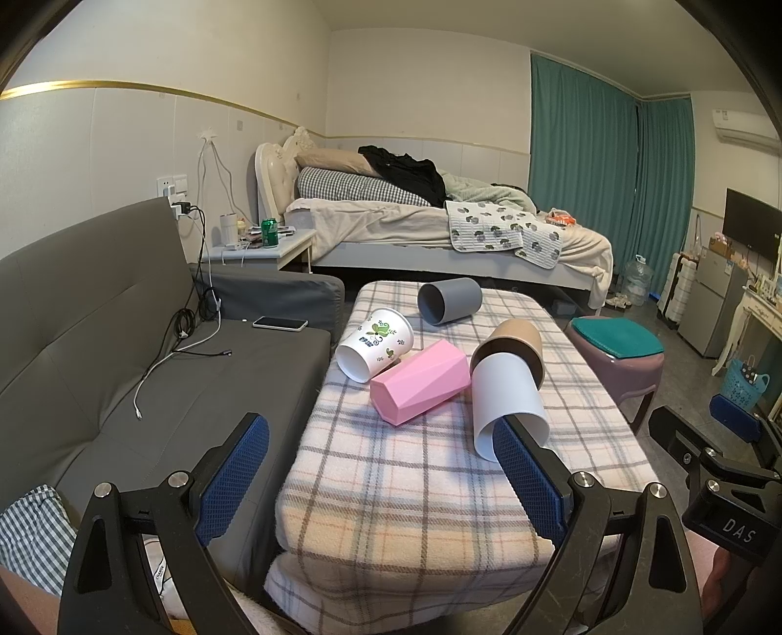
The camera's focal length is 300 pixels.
After turning this image 90 degrees to the right, is the phone located at column 264, row 323 in the bottom or top half? -> top
If the grey cup located at column 446, row 301 were pushed toward the left edge of the photo, would it get horizontally farther from the phone located at column 264, row 323? -> no
If the gripper traveled in a straight line from the camera to each object, which trip would be longer, the grey cup located at column 446, row 301 or the brown cup located at column 514, row 336? -> the grey cup
If a box is put right beside the white cup located at column 381, row 338 on its left-hand side in the picture, is it horizontally closer to the brown cup located at column 514, row 336 than the white cup located at column 381, row 338 is? -> no
If the photo were rotated 90 degrees counterclockwise, would the brown cup located at column 514, row 336 appear below or above the white cup located at column 381, row 338? -> above
